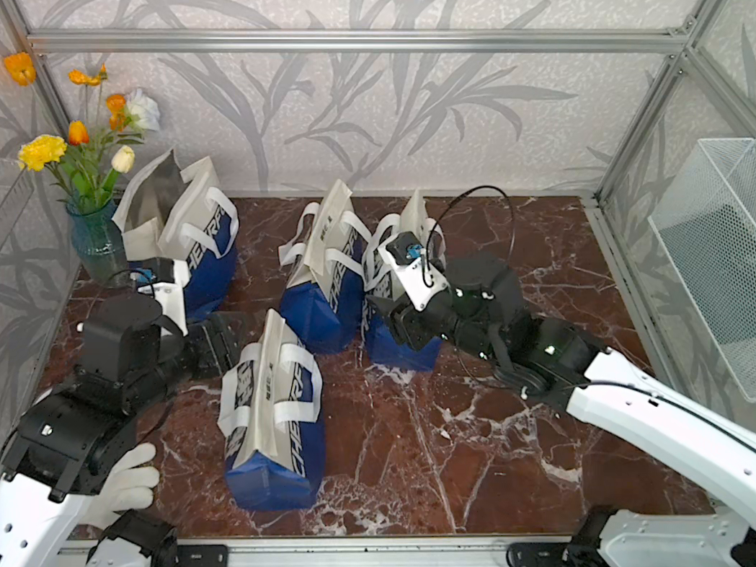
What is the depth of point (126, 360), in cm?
48.8
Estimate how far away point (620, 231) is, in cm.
121.7
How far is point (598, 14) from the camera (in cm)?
95.5
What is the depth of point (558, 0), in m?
0.94
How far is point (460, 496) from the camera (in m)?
0.82
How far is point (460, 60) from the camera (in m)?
1.02
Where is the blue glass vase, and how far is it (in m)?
(97, 239), 0.989 m
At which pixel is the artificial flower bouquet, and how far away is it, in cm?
(86, 164), 93.2 cm
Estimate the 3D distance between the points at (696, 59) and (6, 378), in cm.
134.4
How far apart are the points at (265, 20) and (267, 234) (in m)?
0.43
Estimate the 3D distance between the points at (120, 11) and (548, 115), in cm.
86.2
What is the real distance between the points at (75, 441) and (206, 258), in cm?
50.1
